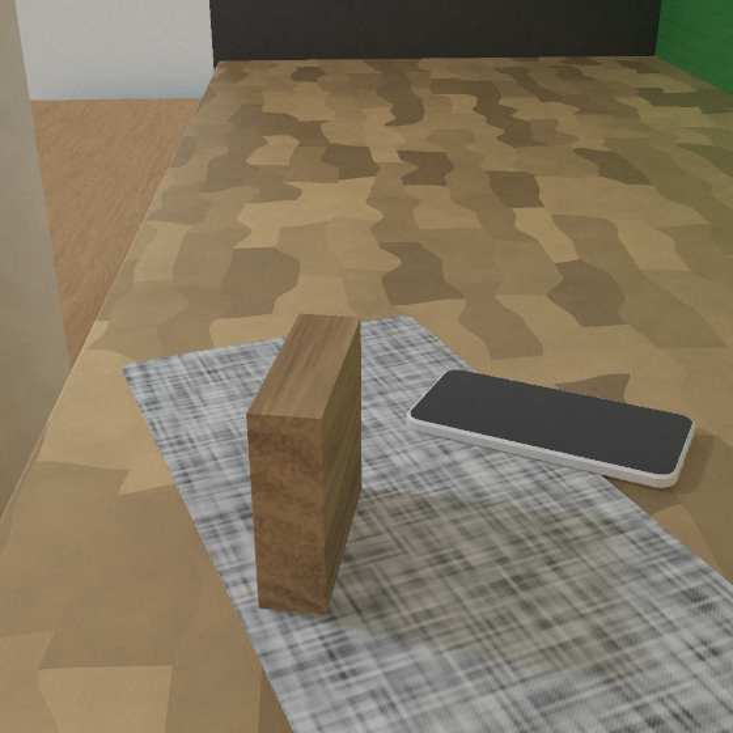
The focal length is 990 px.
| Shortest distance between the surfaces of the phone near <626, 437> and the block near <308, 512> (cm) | 6.6 |
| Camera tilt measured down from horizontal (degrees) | 26 |
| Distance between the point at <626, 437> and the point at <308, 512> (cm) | 22.5 |
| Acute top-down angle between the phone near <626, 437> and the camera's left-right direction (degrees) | 26 |
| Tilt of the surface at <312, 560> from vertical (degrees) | 0 |
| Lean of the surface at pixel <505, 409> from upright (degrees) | 90 |
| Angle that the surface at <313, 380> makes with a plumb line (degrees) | 90 |
